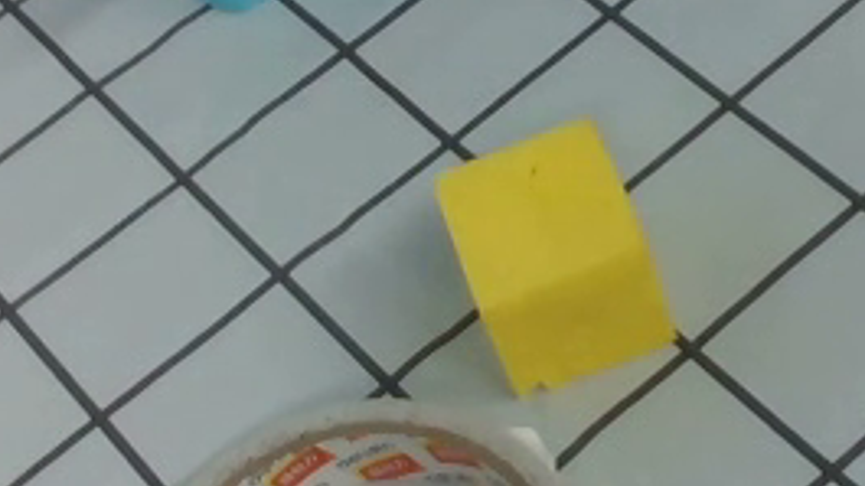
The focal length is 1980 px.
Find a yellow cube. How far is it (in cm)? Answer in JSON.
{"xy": [559, 269], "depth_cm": 36.7}
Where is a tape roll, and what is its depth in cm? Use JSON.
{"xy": [285, 471], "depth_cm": 38.1}
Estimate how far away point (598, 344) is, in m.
0.387
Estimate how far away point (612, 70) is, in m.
0.442
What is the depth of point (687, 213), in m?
0.414
